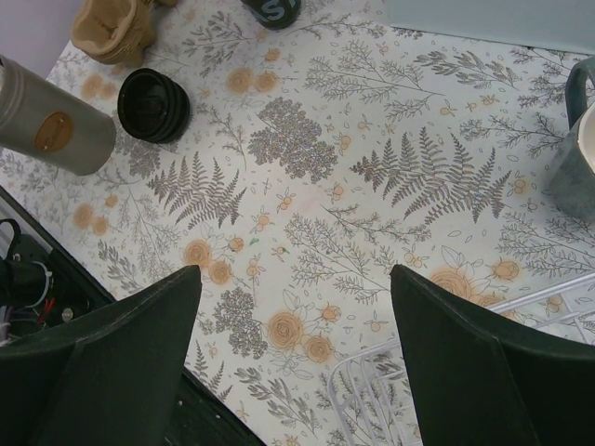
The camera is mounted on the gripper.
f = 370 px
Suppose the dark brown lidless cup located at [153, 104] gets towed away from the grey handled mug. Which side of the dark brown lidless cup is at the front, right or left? left
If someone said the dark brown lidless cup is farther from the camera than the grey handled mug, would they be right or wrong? right
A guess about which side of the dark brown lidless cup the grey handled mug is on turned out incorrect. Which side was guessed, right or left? left
